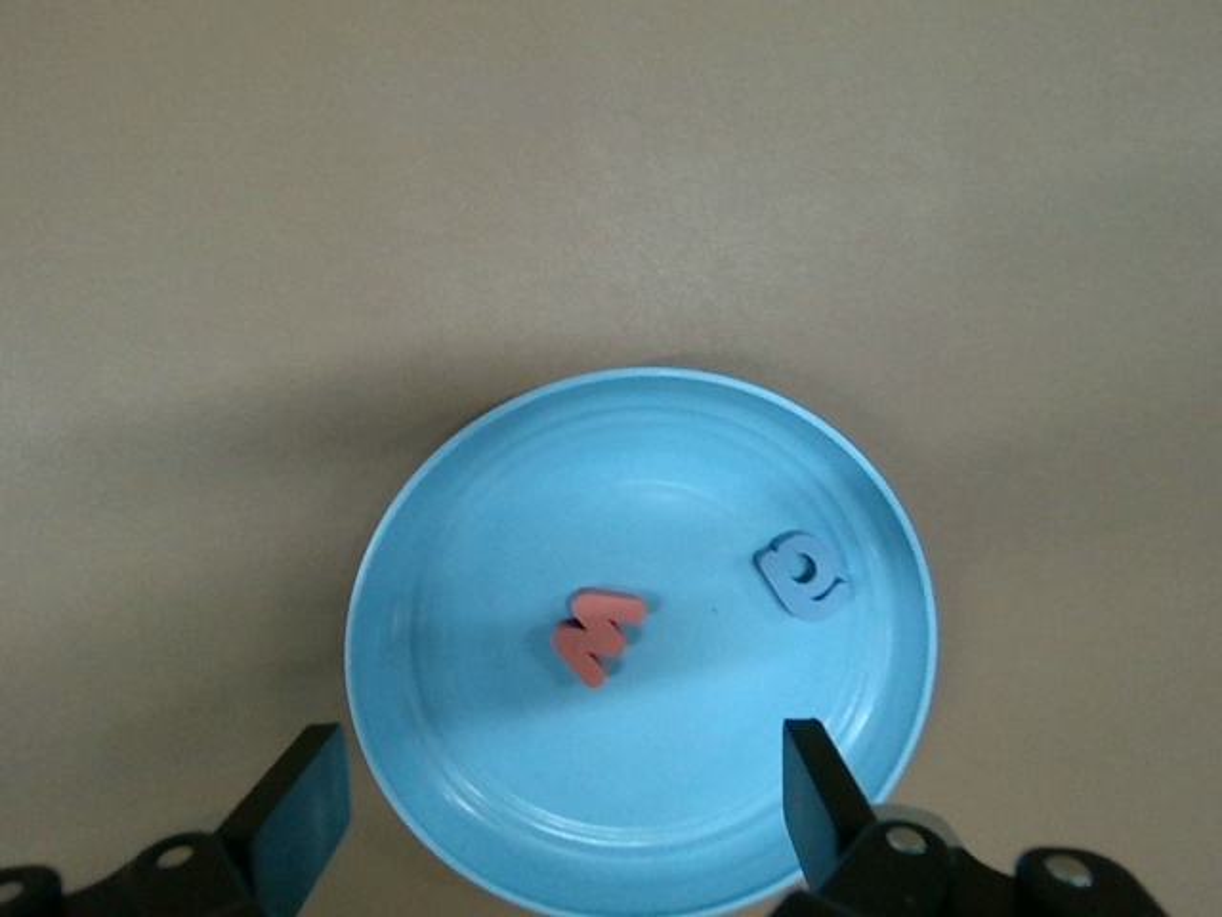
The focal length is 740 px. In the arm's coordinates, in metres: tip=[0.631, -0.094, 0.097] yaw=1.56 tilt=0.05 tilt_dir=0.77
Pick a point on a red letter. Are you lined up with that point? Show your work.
Red letter: at (602, 637)
Going straight down, the gripper lands at: (570, 590)
Offset right in the picture ≈ 0.010 m
Offset up in the picture ≈ -0.015 m
Picture right, in the arm's axes = (cos(yaw), sin(yaw)) = (cos(1.56), sin(1.56)) = (0.011, 1.000)
Picture up, in the arm's axes = (-sin(yaw), cos(yaw)) = (-1.000, 0.011)
Move = offset right · picture right + offset up · picture up = 0.010 · (0.011, 1.000) + (-0.015) · (-1.000, 0.011) = (0.015, 0.010) m
New position = tip + move = (0.631, -0.094) + (0.015, 0.010) = (0.646, -0.084) m
Distance to move = √(0.015² + 0.010²) = 0.018 m
Lined up (within 0.02 m)? 0.018 < 0.02, so yes
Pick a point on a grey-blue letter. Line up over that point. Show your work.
Grey-blue letter: at (802, 579)
Going straight down, the gripper lands at: (570, 590)
Offset right in the picture ≈ 0.081 m
Offset up in the picture ≈ 0.003 m
Picture right, in the arm's axes = (cos(yaw), sin(yaw)) = (cos(1.56), sin(1.56)) = (0.011, 1.000)
Picture up, in the arm's axes = (-sin(yaw), cos(yaw)) = (-1.000, 0.011)
Move = offset right · picture right + offset up · picture up = 0.081 · (0.011, 1.000) + 0.003 · (-1.000, 0.011) = (-0.002, 0.081) m
New position = tip + move = (0.631, -0.094) + (-0.002, 0.081) = (0.629, -0.013) m
Distance to move = √((-0.002)² + 0.081²) = 0.081 m
Lined up already (within 0.02 m)? 0.081 ≥ 0.02, so no
